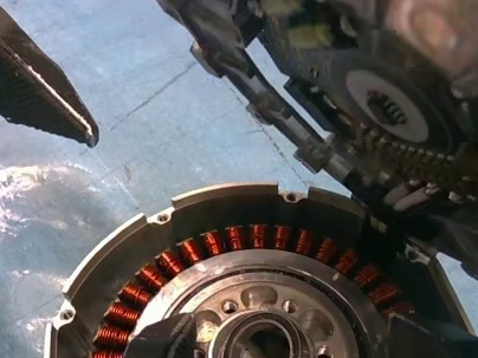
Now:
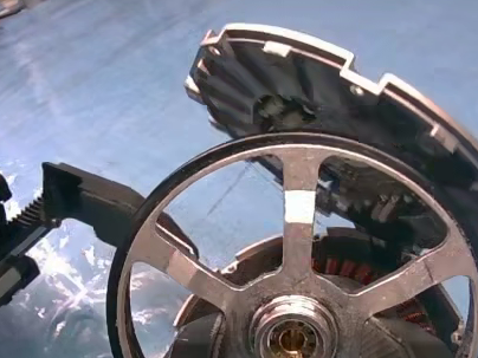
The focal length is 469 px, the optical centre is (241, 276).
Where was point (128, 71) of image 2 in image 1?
out of view
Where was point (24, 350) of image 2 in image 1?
out of view
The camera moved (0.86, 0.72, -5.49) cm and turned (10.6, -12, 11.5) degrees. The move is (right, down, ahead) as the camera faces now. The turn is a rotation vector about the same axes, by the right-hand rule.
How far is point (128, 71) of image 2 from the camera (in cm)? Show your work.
Match in image 1: out of view, so can't triangulate
Depth ≈ 47.4 cm
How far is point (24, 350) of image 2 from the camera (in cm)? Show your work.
Match in image 1: out of view, so can't triangulate
Depth ≈ 24.0 cm
